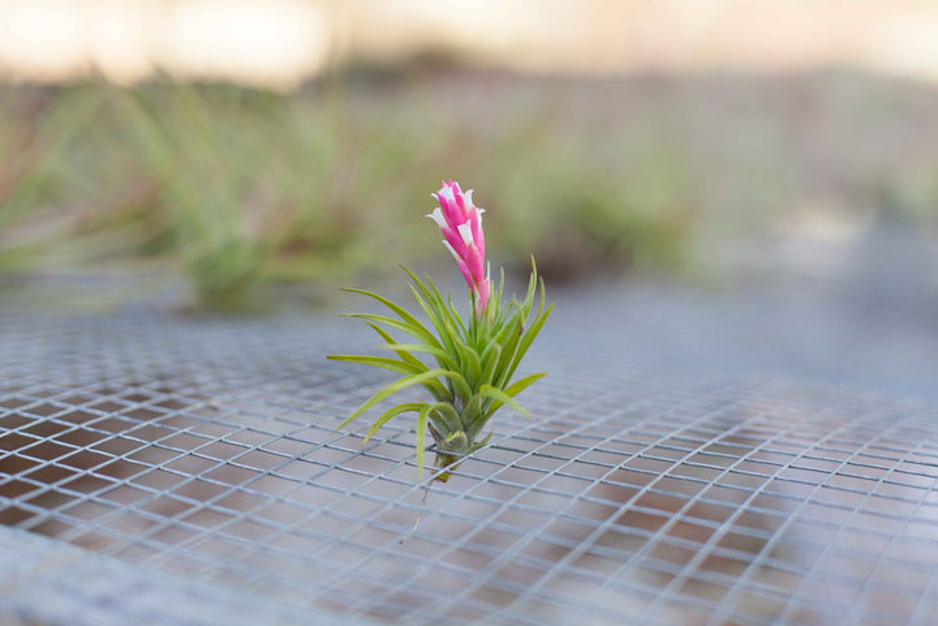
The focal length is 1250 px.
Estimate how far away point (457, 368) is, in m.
0.387
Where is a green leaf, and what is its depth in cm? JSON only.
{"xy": [392, 391], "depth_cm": 35.5}
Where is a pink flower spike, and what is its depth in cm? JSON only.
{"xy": [464, 238], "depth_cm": 36.4}
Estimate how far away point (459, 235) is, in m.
0.366
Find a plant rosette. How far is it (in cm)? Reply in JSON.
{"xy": [454, 344], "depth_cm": 38.8}
